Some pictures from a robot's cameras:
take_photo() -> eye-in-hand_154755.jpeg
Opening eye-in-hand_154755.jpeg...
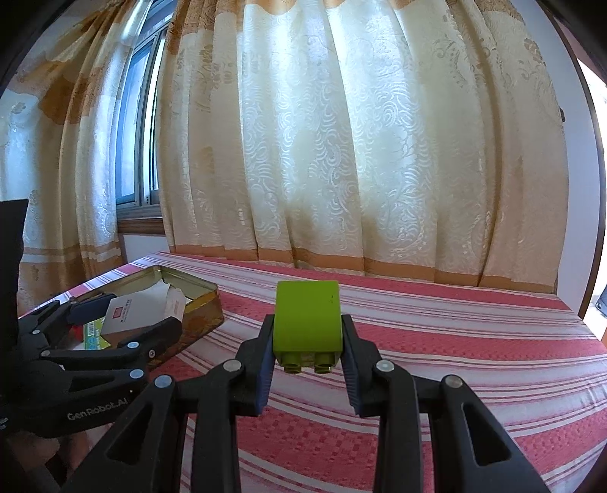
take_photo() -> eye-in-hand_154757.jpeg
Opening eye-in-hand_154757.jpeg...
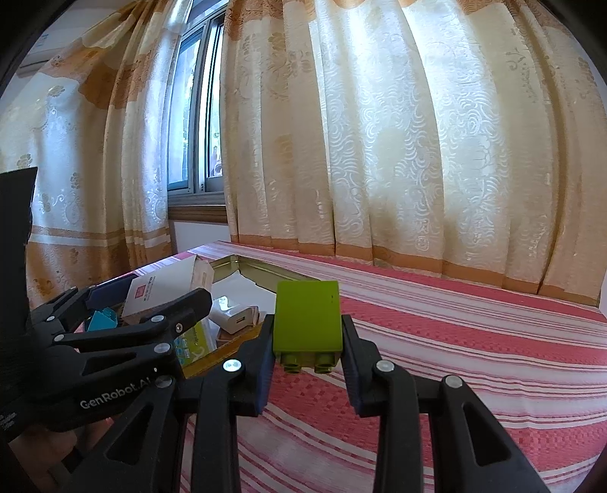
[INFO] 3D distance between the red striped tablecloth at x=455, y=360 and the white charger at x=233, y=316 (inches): 10
